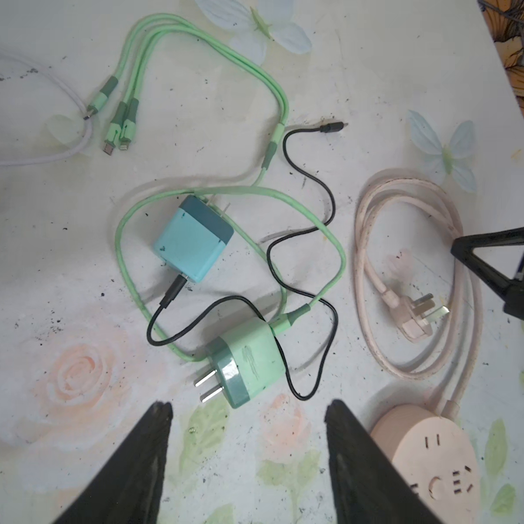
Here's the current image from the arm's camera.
To start with the rightmost of the two items in the image, which should the arm pick up, the pink three-pin plug at pixel (416, 316) or the mint-green plug at pixel (243, 358)?
=> the pink three-pin plug
Were the pink three-pin plug at pixel (416, 316) and the teal adapter at pixel (194, 240) swapped, would the camera then see the teal adapter at pixel (194, 240) to the right or left of the pink three-pin plug at pixel (416, 316)?
=> right
